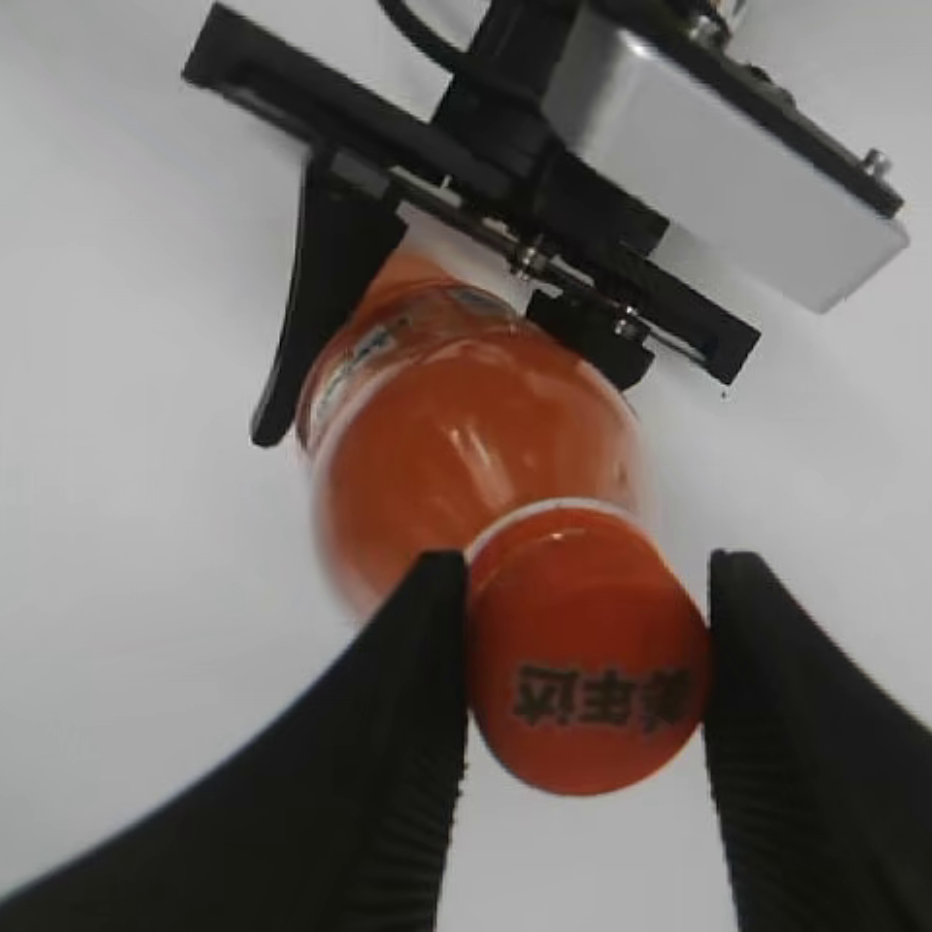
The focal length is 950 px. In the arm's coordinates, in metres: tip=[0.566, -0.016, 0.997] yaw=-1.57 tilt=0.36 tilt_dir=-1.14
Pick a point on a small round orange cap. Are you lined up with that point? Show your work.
Small round orange cap: at (585, 635)
Going straight down, the gripper lands at: (591, 629)
Error right in the picture: about -0.006 m
Error up in the picture: about 0.006 m
Picture right, in the arm's axes = (cos(yaw), sin(yaw)) = (cos(-1.57), sin(-1.57)) = (0.001, -1.000)
Picture up, in the arm's axes = (-sin(yaw), cos(yaw)) = (1.000, 0.001)
Move = error right * picture right + error up * picture up = -0.006 * (0.001, -1.000) + 0.006 * (1.000, 0.001) = (0.006, 0.006) m
Target = tip + move = (0.566, -0.016) + (0.006, 0.006) = (0.572, -0.010) m
Length of the move = sqrt(0.006^2 + 0.006^2) = 0.008 m
Lined up (within 0.02 m)? 0.008 < 0.02, so yes
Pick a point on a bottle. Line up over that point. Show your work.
Bottle: at (455, 432)
Going straight down, the gripper lands at: (591, 629)
Error right in the picture: about -0.008 m
Error up in the picture: about 0.015 m
Picture right, in the arm's axes = (cos(yaw), sin(yaw)) = (cos(-1.57), sin(-1.57)) = (0.001, -1.000)
Picture up, in the arm's axes = (-sin(yaw), cos(yaw)) = (1.000, 0.001)
Move = error right * picture right + error up * picture up = -0.008 * (0.001, -1.000) + 0.015 * (1.000, 0.001) = (0.015, 0.008) m
Target = tip + move = (0.566, -0.016) + (0.015, 0.008) = (0.581, -0.008) m
Length of the move = sqrt(0.015^2 + 0.008^2) = 0.017 m
Lined up already (within 0.02 m)? 0.017 < 0.02, so yes
